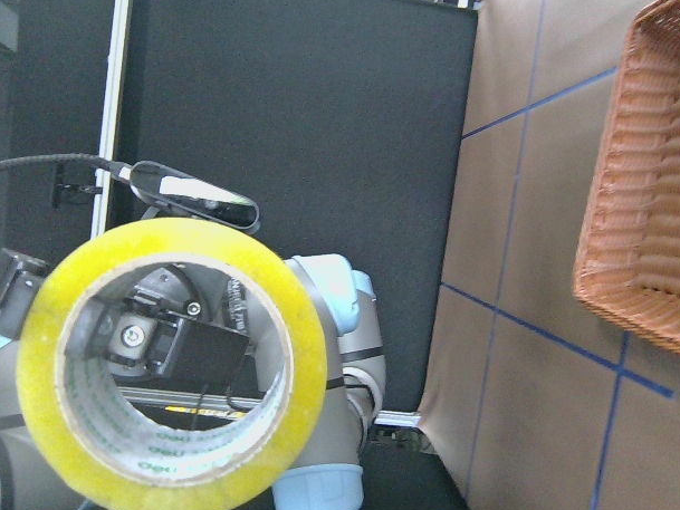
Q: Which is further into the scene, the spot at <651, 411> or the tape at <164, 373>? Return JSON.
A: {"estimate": "spot at <651, 411>"}
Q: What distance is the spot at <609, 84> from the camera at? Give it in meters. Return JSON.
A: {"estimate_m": 0.735}
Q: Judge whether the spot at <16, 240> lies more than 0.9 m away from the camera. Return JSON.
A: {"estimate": true}
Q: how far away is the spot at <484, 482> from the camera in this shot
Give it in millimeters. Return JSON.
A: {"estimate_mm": 990}
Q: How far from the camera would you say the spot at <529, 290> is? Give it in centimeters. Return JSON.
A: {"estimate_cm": 89.9}
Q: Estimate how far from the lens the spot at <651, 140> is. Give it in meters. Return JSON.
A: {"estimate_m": 0.594}
